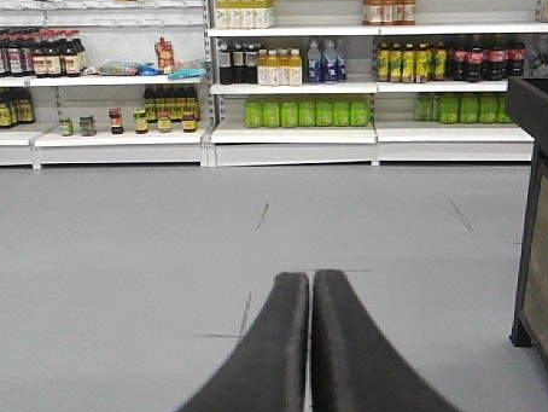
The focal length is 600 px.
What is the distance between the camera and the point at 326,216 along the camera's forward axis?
2488 mm

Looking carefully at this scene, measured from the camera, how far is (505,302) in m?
1.837

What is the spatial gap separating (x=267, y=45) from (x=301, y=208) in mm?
1051

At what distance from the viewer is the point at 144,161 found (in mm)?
3153

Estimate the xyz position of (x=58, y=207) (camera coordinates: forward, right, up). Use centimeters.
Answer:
(268.3, -93.9, -0.2)

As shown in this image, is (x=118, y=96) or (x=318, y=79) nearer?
(x=318, y=79)

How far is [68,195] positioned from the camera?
9.252ft

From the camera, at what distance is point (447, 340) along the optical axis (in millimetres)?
1669

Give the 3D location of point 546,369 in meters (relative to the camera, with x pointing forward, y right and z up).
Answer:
(1.544, 0.701, -0.419)

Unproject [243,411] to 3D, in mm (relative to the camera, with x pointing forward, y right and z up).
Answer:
(73, -4, -24)

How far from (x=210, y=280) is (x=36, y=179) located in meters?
1.437

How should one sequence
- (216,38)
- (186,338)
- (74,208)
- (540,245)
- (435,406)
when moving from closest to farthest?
(435,406), (540,245), (186,338), (74,208), (216,38)

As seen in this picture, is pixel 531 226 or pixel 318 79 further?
pixel 318 79

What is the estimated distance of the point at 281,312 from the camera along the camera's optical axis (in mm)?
99

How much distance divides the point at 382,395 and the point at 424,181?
2.841 meters

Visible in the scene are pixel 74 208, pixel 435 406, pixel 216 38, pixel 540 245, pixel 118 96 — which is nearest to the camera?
pixel 435 406

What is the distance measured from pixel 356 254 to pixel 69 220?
3.959 ft

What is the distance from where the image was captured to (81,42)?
10.782ft

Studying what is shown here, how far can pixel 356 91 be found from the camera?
9.846ft

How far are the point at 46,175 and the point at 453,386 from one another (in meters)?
2.320

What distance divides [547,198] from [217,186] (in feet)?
5.695

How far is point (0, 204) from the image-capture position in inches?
107.69

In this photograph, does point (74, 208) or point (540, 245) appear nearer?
point (540, 245)
